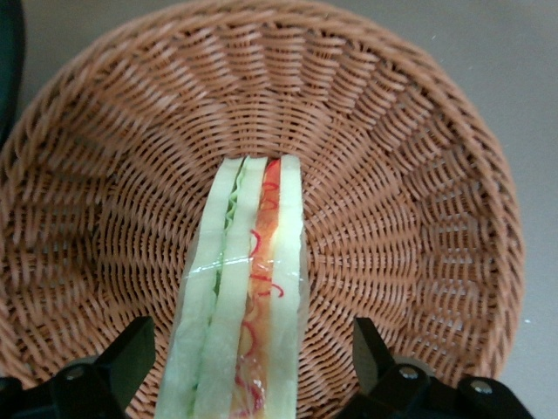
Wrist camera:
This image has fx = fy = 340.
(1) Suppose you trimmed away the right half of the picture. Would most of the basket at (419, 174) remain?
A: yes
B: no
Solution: B
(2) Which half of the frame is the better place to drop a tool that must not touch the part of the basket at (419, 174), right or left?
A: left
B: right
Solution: A
